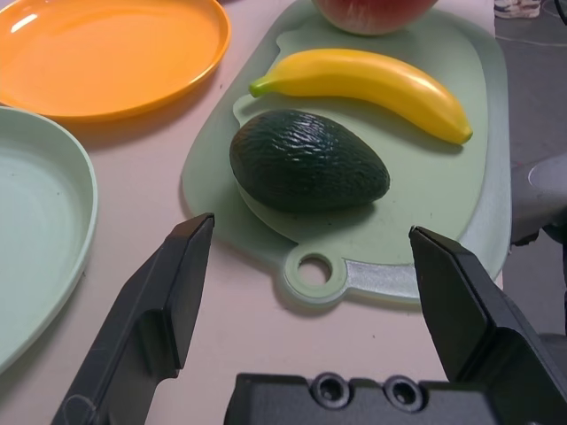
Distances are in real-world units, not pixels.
Measured point to point, point (90, 269) and point (151, 135) are 4.3 in apart.
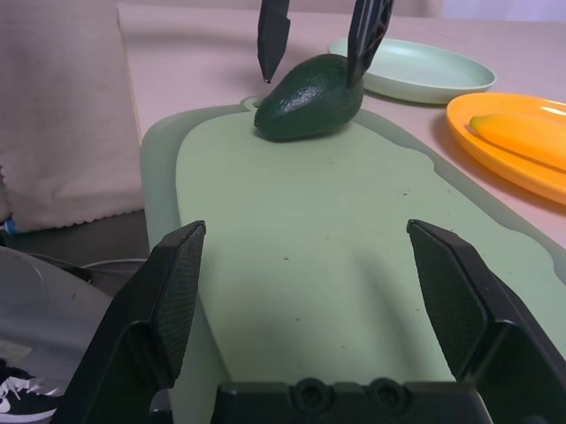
Measured point to point, point (57, 170) and point (289, 258) are 43.6 in apart.
